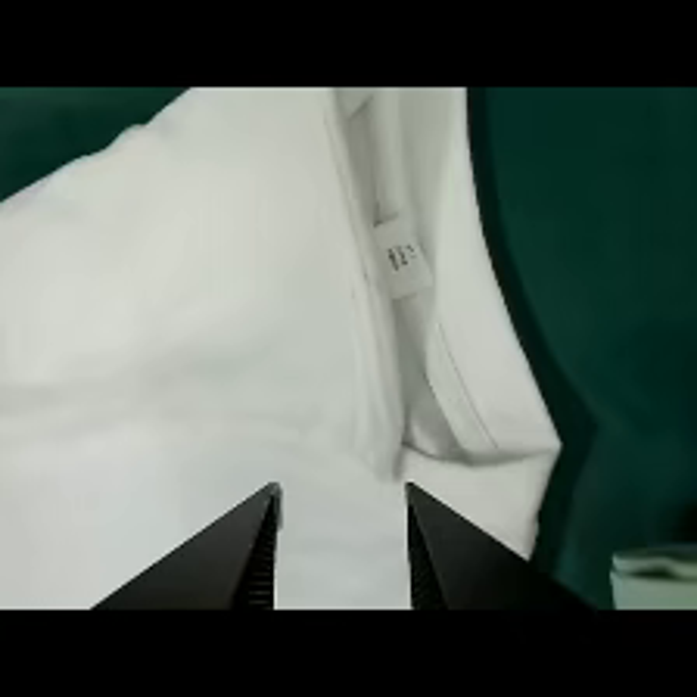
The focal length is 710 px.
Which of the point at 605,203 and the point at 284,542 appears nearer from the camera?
the point at 605,203

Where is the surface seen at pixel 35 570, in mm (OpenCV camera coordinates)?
(-163, 113, 437)

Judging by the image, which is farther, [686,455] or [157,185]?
[157,185]

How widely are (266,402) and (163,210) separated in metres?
0.10

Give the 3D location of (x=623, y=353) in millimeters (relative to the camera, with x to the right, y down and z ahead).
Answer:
(104, -11, 232)

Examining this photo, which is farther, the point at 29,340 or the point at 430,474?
the point at 29,340

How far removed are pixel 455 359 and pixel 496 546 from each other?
5.64 inches

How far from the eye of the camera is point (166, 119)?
307mm

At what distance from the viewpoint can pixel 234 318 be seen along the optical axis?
0.31 metres

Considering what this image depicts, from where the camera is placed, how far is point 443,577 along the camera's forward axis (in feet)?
0.41

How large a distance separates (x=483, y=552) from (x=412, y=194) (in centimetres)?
16.7

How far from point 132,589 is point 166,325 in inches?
9.04

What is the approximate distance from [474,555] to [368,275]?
0.529ft

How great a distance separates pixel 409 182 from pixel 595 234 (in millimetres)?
67

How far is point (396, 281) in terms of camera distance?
0.878 ft

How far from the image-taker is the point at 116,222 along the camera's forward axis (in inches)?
13.27

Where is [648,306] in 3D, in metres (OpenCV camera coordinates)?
(0.109, -0.025, 0.225)

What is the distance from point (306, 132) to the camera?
10.72 inches

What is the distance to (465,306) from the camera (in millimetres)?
255

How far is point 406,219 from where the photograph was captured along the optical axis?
26.1 cm

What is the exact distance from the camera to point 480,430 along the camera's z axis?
0.26m
